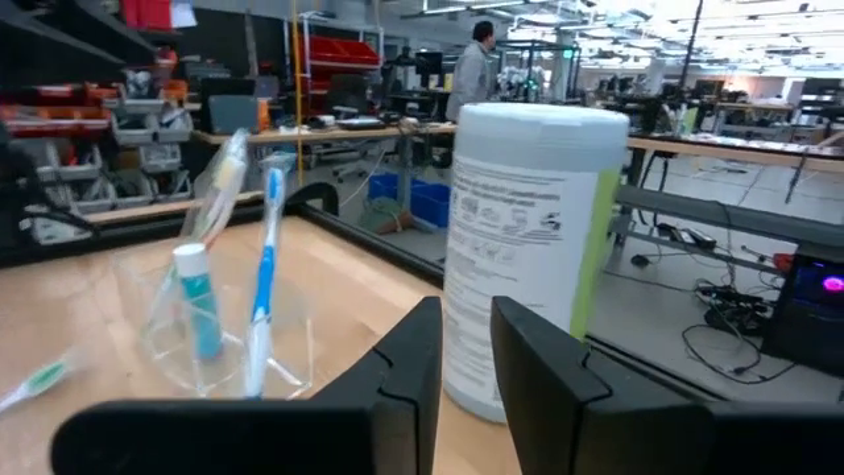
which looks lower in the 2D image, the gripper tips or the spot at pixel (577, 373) the spot at pixel (577, 373)
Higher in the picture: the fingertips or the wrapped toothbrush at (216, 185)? the wrapped toothbrush at (216, 185)
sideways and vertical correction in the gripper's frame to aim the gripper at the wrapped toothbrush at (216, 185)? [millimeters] 172mm to the left, 21mm down
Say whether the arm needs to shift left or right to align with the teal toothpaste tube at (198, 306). left
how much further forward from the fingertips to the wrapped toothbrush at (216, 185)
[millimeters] approx. 228mm
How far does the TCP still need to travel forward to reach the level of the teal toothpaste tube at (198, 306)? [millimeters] approx. 192mm
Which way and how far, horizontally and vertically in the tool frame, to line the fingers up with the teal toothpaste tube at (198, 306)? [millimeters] 184mm to the left, 108mm down
